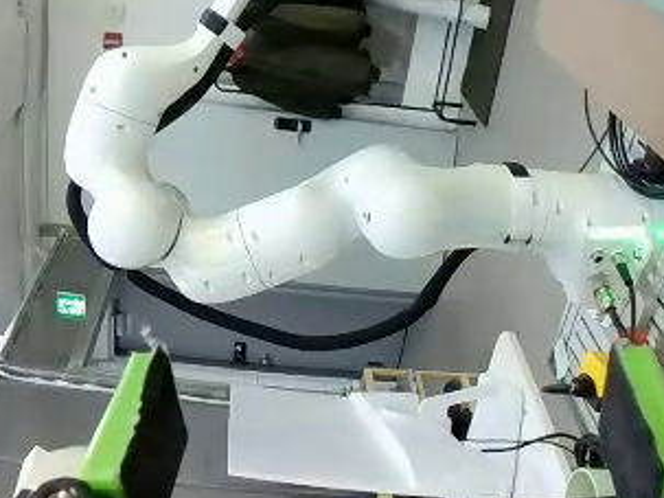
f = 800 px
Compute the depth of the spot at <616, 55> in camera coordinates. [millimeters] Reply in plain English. The spot at <616, 55> appears at a camera distance of 823 millimeters.
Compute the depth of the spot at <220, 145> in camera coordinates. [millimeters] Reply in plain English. The spot at <220, 145> appears at a camera distance of 4472 millimeters.
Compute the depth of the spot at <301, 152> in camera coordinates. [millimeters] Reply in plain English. The spot at <301, 152> appears at a camera distance of 4524 millimeters.
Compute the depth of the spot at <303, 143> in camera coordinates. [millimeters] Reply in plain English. The spot at <303, 143> appears at a camera distance of 4499 millimeters.
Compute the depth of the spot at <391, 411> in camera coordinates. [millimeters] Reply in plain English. The spot at <391, 411> appears at a camera distance of 1299 millimeters.
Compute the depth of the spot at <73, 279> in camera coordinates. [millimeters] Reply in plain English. The spot at <73, 279> appears at a camera distance of 4212 millimeters.
